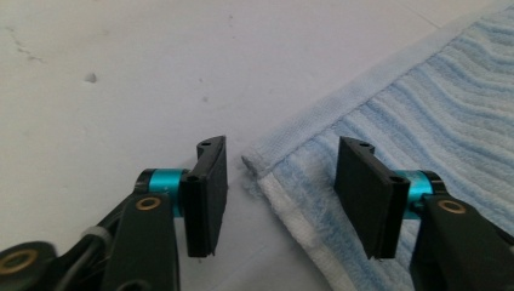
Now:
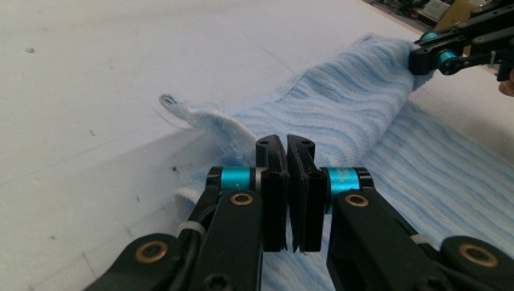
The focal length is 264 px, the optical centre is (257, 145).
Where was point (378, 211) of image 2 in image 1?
on the gripper
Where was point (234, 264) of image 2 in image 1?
on the gripper
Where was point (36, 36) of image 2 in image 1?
[97, 48]
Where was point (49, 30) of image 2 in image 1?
[111, 33]
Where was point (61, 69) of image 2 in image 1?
[135, 110]
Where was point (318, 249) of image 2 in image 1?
on the gripper
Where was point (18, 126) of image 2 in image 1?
hidden
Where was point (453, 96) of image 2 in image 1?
out of view
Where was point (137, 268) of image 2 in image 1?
on the gripper
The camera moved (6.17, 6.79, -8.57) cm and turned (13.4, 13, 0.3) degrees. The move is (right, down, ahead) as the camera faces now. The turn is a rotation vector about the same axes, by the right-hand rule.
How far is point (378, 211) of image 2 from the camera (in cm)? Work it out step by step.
Match in image 1: it moves with the camera, so can't triangulate
Depth ≈ 6.7 cm
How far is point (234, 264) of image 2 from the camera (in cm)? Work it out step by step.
Match in image 1: it moves with the camera, so can't triangulate
Depth ≈ 5.1 cm
